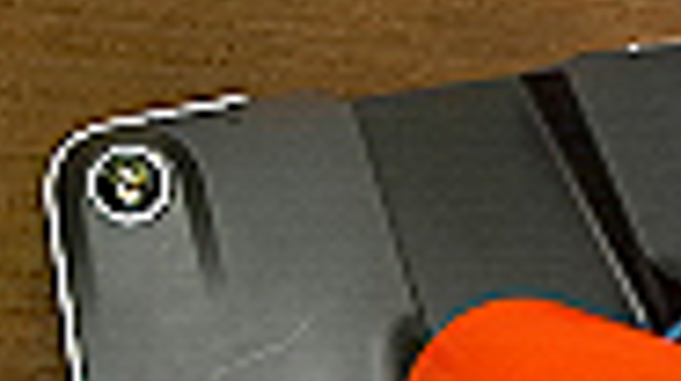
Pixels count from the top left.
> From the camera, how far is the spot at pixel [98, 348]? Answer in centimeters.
39.7 cm
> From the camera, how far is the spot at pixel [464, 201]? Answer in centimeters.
53.5 cm
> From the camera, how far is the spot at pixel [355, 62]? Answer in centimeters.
61.2 cm
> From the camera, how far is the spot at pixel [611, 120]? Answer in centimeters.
55.8 cm
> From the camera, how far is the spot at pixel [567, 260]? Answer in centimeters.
52.3 cm
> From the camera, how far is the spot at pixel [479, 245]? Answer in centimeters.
51.6 cm
